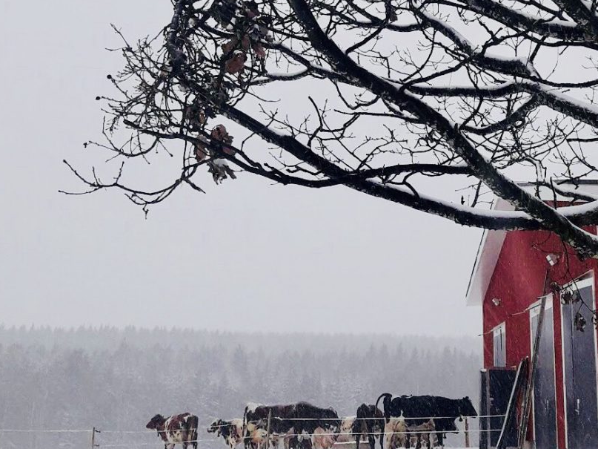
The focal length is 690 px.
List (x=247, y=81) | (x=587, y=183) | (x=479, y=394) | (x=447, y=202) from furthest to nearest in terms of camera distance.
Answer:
1. (x=479, y=394)
2. (x=587, y=183)
3. (x=447, y=202)
4. (x=247, y=81)

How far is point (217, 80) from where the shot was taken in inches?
135

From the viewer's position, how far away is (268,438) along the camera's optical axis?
50.6ft

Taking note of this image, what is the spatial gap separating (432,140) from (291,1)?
1.11 m

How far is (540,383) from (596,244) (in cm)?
835

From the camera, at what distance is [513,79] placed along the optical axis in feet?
15.9

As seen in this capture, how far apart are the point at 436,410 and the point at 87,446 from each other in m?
62.1

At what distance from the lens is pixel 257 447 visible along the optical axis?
19.2 m

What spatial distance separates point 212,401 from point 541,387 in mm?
66186

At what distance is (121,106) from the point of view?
12.2ft

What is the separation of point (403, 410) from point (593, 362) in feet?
21.3

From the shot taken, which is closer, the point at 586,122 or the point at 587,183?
the point at 586,122

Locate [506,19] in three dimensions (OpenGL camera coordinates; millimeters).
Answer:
(1251, 1237, -4216)

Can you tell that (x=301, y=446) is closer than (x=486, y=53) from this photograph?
No

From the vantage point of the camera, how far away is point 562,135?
559 centimetres

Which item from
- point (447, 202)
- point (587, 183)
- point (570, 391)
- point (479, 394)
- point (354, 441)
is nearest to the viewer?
point (447, 202)

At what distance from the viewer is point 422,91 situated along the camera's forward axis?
16.0ft

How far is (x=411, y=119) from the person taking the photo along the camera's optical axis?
13.6 feet

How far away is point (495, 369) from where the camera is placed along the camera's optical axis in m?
13.3

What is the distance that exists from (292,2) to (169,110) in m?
0.83

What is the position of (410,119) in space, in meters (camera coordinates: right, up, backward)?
(0.65, 0.62, -4.09)

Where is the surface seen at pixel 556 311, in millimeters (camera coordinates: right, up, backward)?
(3883, -1307, -10601)

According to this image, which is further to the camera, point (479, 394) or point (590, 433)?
point (479, 394)
